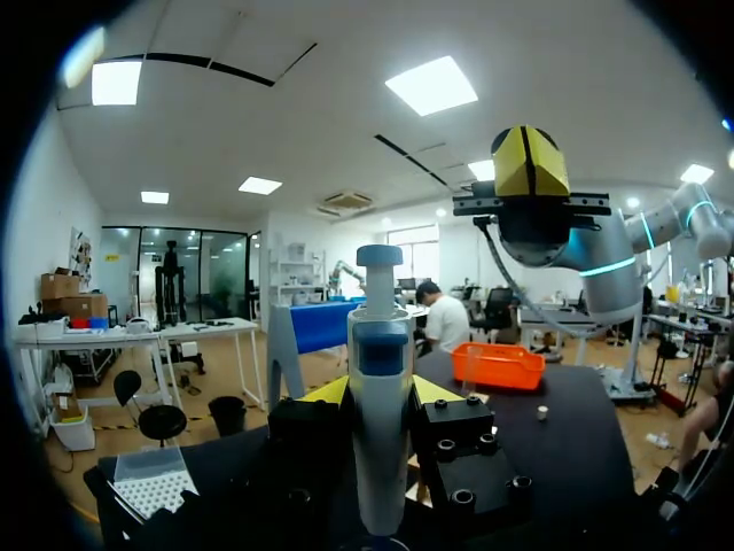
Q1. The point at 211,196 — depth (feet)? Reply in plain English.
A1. 11.5 feet or so.

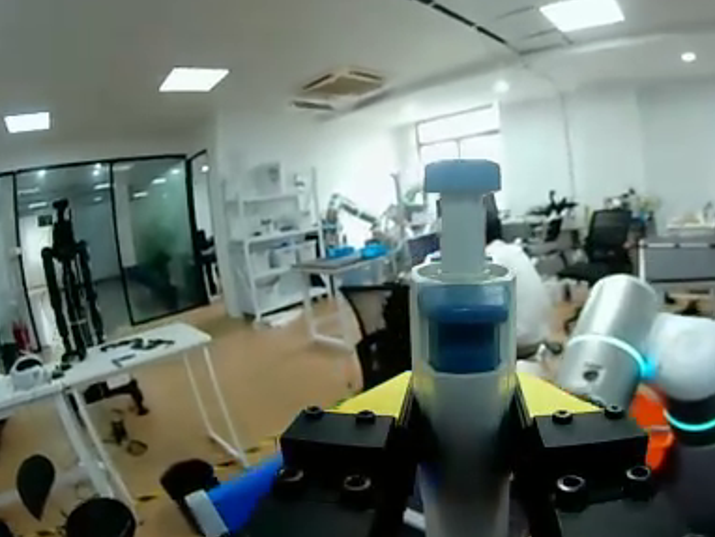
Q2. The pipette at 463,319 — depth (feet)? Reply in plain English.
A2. 0.3 feet or so.

